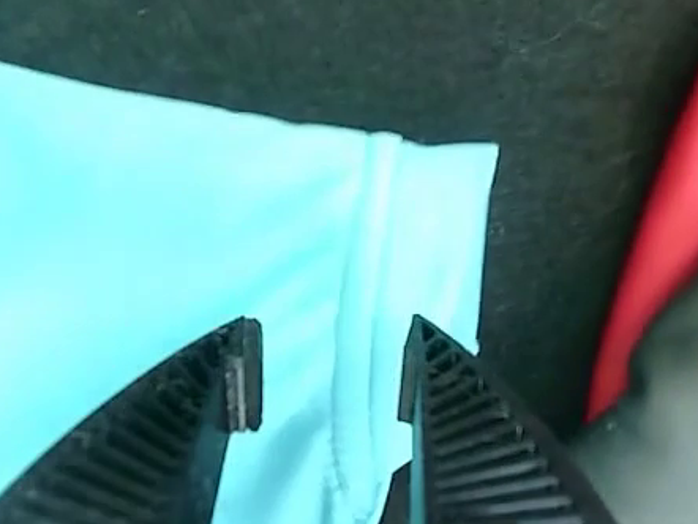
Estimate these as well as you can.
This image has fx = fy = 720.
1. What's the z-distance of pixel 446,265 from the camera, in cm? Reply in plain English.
Looking through the camera, pixel 446,265 is about 15.8cm away.
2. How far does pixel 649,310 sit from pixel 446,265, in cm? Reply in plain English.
In the real scene, pixel 446,265 and pixel 649,310 are separated by 4.5cm, point to point.
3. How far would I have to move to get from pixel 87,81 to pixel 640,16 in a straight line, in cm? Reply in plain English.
From pixel 87,81 to pixel 640,16 it is 11.8cm.
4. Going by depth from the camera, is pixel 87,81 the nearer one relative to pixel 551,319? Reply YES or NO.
YES.
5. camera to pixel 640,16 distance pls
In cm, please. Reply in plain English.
The distance between the lens and pixel 640,16 is 15.5cm.
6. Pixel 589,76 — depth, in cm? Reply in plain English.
Measured from the camera, pixel 589,76 is 15.8cm away.
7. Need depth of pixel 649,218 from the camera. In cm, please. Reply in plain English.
The estimated depth of pixel 649,218 from the camera is 16.3cm.
